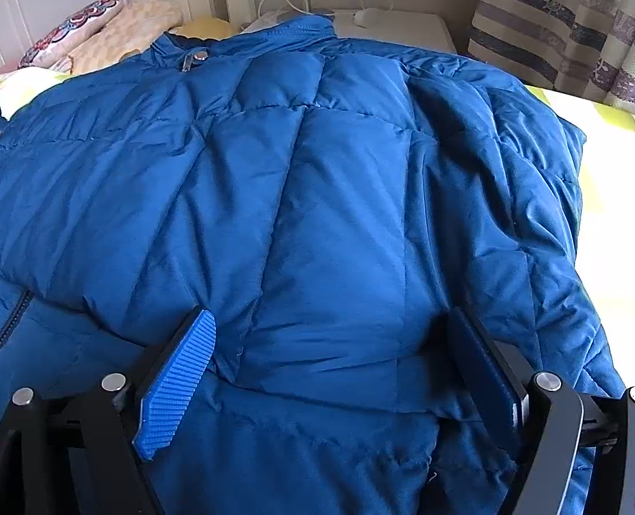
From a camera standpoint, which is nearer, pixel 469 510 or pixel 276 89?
pixel 469 510

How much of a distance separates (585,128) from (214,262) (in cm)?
28.9

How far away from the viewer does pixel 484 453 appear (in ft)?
0.28

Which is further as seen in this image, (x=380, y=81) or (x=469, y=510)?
(x=380, y=81)

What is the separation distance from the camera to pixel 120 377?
74mm

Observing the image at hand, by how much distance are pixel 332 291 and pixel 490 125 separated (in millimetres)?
107

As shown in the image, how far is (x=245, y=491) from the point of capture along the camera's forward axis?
8.7 cm

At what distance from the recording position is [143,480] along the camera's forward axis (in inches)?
1.90

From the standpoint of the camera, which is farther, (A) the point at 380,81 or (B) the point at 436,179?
(A) the point at 380,81

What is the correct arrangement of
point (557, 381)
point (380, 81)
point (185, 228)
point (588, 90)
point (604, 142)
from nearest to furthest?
point (557, 381) < point (185, 228) < point (380, 81) < point (604, 142) < point (588, 90)

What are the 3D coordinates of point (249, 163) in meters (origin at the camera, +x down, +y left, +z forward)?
(-0.039, 0.028, 0.142)

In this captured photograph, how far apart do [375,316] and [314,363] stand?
2.4cm

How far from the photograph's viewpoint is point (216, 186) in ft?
0.45

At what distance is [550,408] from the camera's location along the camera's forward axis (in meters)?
0.06

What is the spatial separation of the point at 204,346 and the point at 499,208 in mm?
112

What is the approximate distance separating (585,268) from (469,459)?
122 mm

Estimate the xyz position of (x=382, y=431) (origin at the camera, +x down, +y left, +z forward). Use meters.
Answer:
(0.053, -0.019, 0.096)

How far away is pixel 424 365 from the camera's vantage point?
10.4cm

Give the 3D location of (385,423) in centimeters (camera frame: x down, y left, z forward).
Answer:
(5.1, -2.0, 9.7)

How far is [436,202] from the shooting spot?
5.03 inches

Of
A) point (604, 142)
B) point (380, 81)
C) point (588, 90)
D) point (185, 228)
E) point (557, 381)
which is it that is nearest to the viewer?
point (557, 381)

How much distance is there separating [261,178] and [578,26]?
53.9 centimetres

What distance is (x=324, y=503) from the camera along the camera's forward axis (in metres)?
0.08
